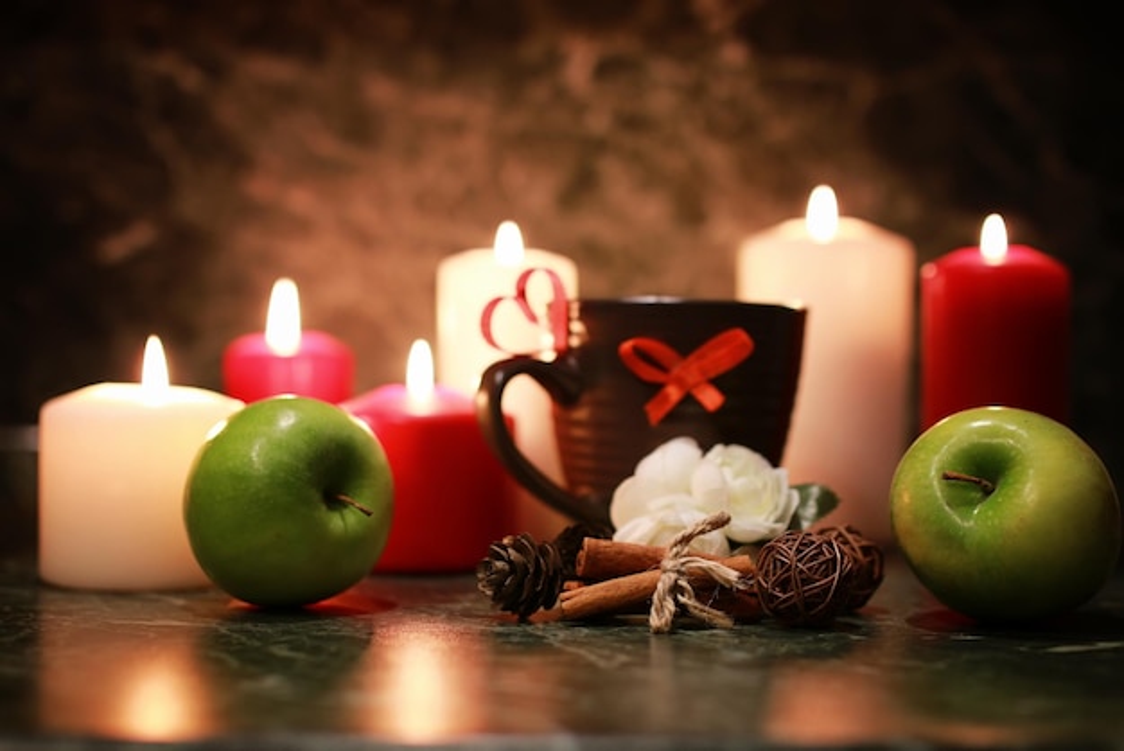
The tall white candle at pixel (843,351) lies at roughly ninety-four centimetres from the camera.
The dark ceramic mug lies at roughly eighty-four centimetres from the camera.
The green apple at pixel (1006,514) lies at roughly seventy-four centimetres from the camera.
